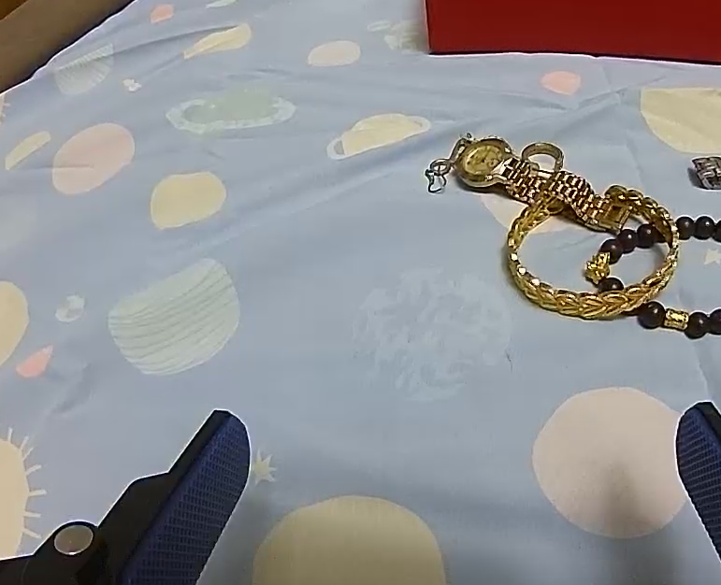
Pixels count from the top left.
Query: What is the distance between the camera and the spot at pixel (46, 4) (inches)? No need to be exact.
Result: Approximately 18 in.
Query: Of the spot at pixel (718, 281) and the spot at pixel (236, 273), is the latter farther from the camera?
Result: Yes
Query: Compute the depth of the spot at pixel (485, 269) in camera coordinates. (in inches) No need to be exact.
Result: Its depth is about 8 in.
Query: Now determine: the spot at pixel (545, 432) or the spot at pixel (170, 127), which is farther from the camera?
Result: The spot at pixel (170, 127), by depth.
